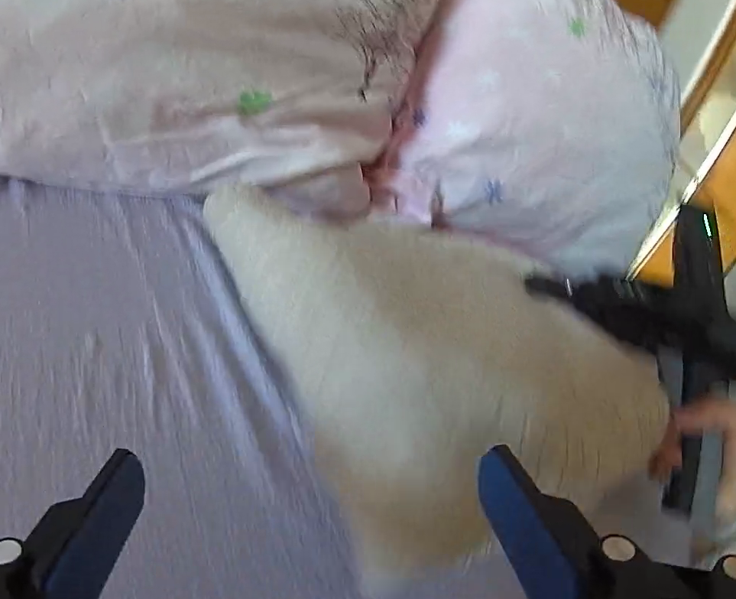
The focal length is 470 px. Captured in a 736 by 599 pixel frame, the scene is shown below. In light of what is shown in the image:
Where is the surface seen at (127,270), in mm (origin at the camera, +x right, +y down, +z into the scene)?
(-130, -17, 232)

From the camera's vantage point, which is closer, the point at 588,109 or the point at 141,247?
the point at 141,247

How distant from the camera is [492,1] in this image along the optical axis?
0.366 m

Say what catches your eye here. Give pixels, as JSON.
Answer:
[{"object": "cream cable-knit sweater", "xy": [437, 367]}]

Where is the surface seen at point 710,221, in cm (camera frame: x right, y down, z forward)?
(24.9, -6.0, 27.0)

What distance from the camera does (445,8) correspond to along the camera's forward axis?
369 millimetres

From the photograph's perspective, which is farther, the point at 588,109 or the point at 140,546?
the point at 588,109

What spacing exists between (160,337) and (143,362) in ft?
0.063

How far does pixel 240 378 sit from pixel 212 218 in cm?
11.5

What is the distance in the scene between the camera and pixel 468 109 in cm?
40.0

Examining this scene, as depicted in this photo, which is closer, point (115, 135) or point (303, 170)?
point (115, 135)

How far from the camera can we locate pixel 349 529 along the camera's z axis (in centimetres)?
17.9

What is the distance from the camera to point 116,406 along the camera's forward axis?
170 mm

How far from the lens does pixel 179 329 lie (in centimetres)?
21.9

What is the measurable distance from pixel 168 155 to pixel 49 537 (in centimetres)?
27.4

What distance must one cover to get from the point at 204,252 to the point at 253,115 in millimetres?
108

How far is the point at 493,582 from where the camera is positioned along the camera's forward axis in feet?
0.624

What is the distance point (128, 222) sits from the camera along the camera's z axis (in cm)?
26.2
